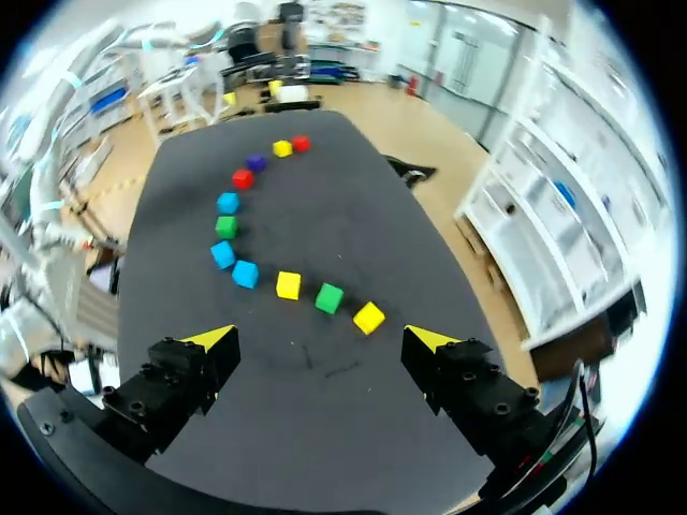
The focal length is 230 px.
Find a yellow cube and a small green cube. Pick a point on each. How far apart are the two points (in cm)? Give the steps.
Yellow cube: at (368, 319), depth ≈ 31.4 cm
Small green cube: at (330, 295), depth ≈ 32.7 cm
Offset in the image plane ≈ 6.5 cm
Depth offset = 32.7 - 31.4 = 1.3 cm
Distance = √(offset in the image plane² + depth offset²) = √(6.5² + 1.3²) = 6.6 cm
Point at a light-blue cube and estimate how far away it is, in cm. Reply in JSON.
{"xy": [244, 274], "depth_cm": 32.9}
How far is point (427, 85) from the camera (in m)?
3.314
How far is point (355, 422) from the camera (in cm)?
25.1
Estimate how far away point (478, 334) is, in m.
0.339
